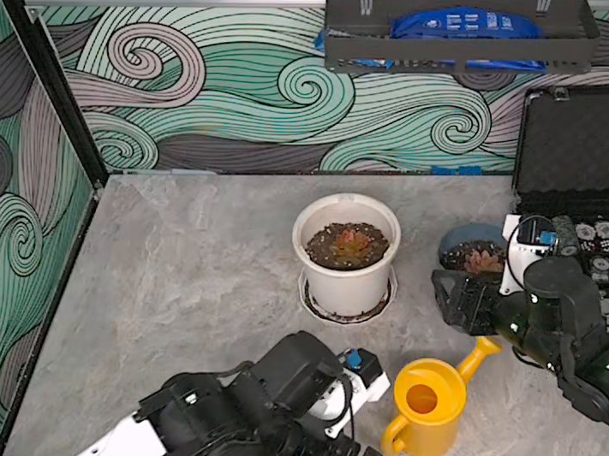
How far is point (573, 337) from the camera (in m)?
0.601
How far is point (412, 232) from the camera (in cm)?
114.6
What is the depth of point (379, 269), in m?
0.920
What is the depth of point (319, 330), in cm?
101.0
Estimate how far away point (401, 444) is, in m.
0.863
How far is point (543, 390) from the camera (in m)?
0.943
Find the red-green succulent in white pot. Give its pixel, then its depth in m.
(340, 245), 0.979 m
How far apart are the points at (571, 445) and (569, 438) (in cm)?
1.1
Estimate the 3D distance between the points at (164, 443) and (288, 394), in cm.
11.2
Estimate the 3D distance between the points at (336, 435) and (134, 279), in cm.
59.7
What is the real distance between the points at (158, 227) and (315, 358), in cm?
71.2
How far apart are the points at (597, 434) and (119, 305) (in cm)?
77.8
